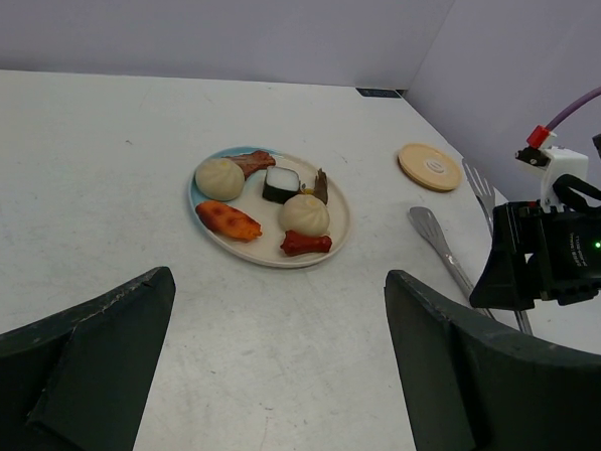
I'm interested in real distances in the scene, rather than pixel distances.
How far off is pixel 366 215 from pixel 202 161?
23.2 centimetres

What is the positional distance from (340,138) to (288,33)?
0.684 feet

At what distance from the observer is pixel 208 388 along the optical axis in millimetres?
330

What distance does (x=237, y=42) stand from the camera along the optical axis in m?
0.664

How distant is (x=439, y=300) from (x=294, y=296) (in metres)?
0.322

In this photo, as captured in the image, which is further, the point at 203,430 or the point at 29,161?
the point at 29,161

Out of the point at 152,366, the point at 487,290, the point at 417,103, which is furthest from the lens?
the point at 417,103

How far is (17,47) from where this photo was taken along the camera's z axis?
1.745ft

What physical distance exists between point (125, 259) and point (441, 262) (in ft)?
1.281

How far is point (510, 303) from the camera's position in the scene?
1.277 ft

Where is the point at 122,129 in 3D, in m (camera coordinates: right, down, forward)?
(-0.238, -0.129, 0.523)

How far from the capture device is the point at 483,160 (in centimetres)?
78.1

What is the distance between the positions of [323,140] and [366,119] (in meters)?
0.143

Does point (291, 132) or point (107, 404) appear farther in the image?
point (291, 132)

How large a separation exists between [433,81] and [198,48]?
500mm

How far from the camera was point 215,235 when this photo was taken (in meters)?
0.436

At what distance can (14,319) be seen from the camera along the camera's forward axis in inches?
12.57

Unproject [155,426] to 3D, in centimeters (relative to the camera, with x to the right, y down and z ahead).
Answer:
(-11.2, 15.5, 29.8)

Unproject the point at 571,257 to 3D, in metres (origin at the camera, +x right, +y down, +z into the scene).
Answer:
(0.237, 0.028, 0.347)

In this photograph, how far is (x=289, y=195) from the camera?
49.0 centimetres

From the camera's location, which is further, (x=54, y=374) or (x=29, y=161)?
(x=29, y=161)

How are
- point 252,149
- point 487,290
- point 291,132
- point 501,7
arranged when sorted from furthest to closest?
point 501,7 > point 291,132 > point 252,149 > point 487,290

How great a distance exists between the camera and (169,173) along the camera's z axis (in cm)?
49.3
